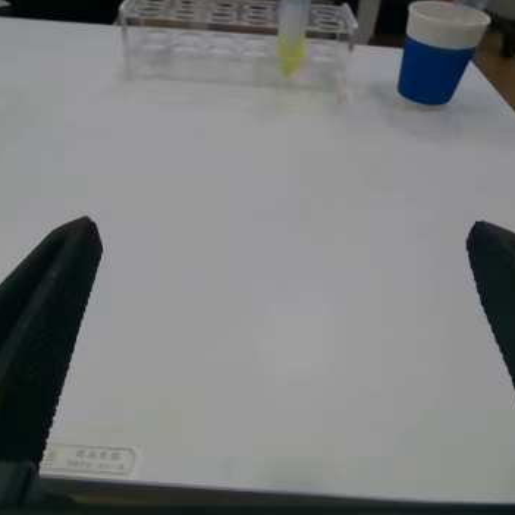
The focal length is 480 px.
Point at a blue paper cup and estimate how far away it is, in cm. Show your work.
Position in the image: (446, 28)
Opposite edges: (403, 48), (470, 58)
Span in the image = √((470 − 403)² + (58 − 48)²) = 68 px
True span ≈ 6.5 cm
Depth = focal length × true span ÷ span in the image = 480 × 6.5 ÷ 68 = 45.9 cm
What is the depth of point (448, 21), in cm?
43.8
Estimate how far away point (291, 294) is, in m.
0.302
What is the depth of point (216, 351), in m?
0.267
